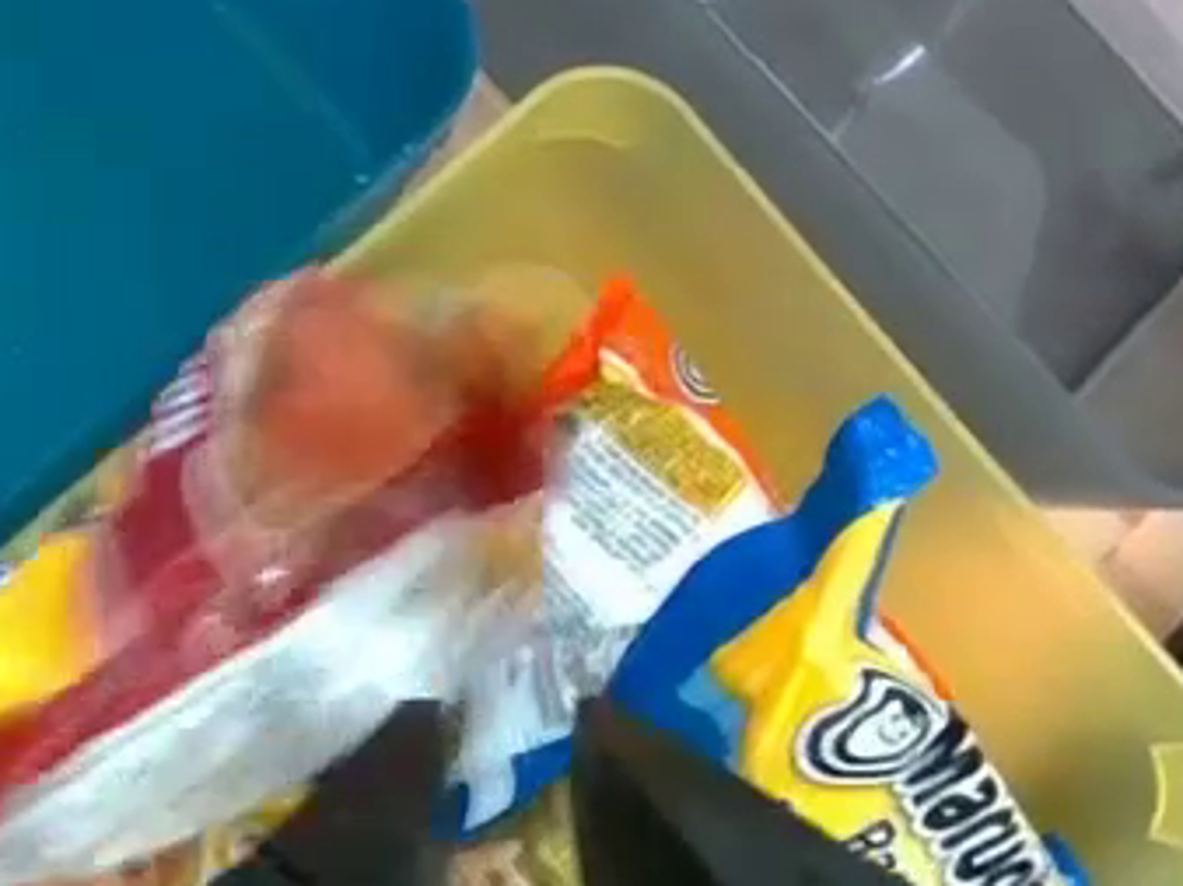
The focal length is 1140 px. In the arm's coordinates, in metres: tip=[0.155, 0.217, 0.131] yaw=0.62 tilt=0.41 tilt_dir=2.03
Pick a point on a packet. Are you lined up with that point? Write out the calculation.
Packet: pixel (761, 677)
Spot straight below the gripper: (502, 735)
Gap right in the picture: about 0.028 m
Gap up in the picture: about 0.007 m
Picture right, in the arm's axes = (cos(yaw), sin(yaw)) = (cos(0.62), sin(0.62)) = (0.814, 0.581)
Picture up, in the arm's axes = (-sin(yaw), cos(yaw)) = (-0.581, 0.814)
Move = gap right * picture right + gap up * picture up = 0.028 * (0.814, 0.581) + 0.007 * (-0.581, 0.814) = (0.019, 0.022) m
New position = tip + move = (0.155, 0.217) + (0.019, 0.022) = (0.174, 0.239) m
Length of the move = sqrt(0.019^2 + 0.022^2) = 0.029 m
Lined up (within 0.02 m)? 0.029 >= 0.02, so no
